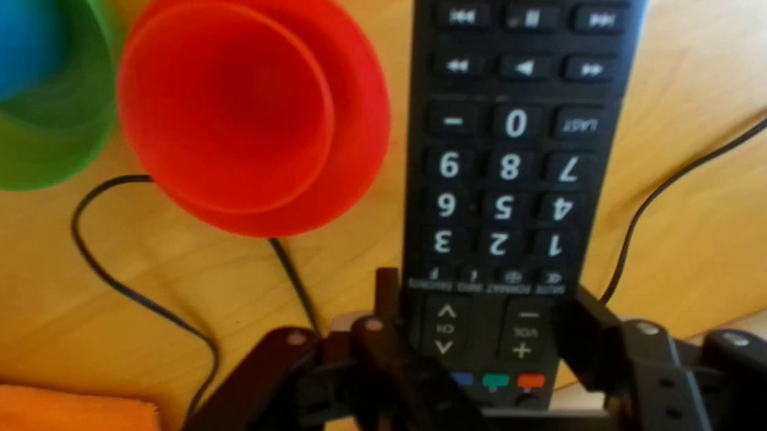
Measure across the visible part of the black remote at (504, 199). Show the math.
True size ≈ 4.8 cm
Opposite edges: (406, 194), (596, 204)
Size in pixels = √((596 - 406)² + (204 - 194)²) = 190 px
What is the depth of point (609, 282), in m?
0.336
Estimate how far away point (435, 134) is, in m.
0.123
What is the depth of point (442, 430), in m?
0.082
